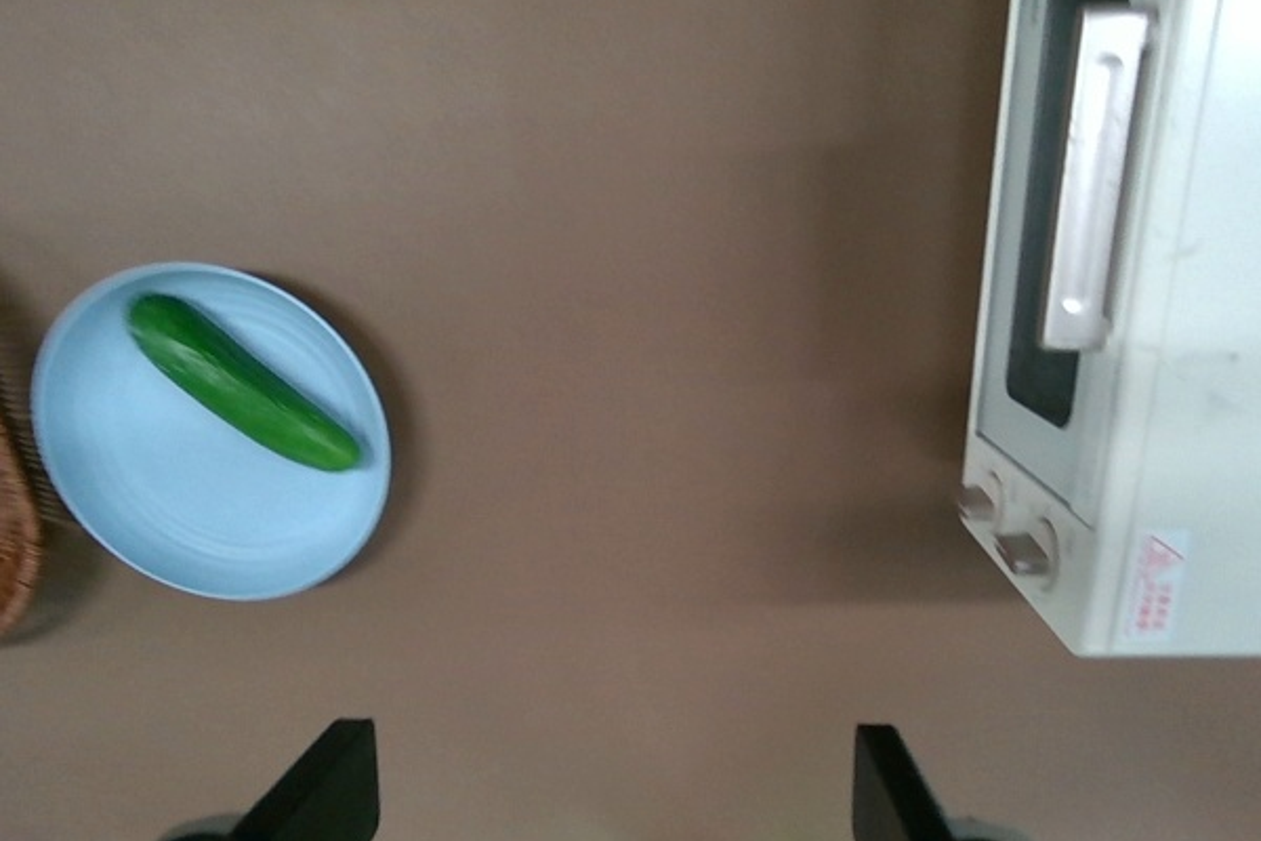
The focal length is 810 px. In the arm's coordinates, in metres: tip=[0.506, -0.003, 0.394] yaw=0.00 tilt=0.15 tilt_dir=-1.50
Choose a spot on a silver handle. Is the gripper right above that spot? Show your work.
Silver handle: at (1114, 34)
Going straight down, the gripper lands at: (662, 363)
Error right in the image: about 0.181 m
Error up in the image: about 0.158 m
Image right, in the arm's axes = (cos(yaw), sin(yaw)) = (cos(0.00), sin(0.00)) = (1.000, 0.000)
Image up, in the arm's axes = (-sin(yaw), cos(yaw)) = (0.000, 1.000)
Move = error right * image right + error up * image up = 0.181 * (1.000, 0.000) + 0.158 * (0.000, 1.000) = (0.181, 0.158) m
Goal = tip + move = (0.506, -0.003) + (0.181, 0.158) = (0.687, 0.155) m
Distance to move = sqrt(0.181^2 + 0.158^2) = 0.240 m
Lined up (within 0.02 m)? 0.240 >= 0.02, so no
